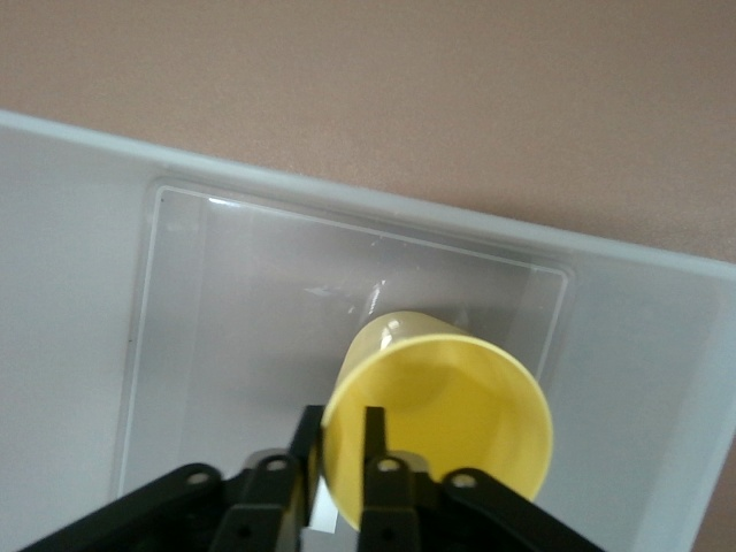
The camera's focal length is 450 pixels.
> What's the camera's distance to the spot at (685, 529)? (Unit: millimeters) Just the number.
136
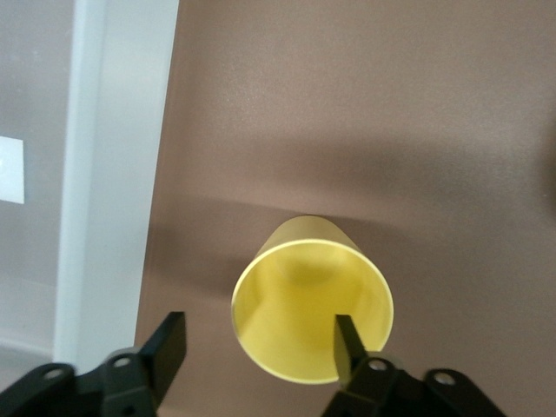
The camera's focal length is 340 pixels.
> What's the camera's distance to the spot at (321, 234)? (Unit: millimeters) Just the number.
169
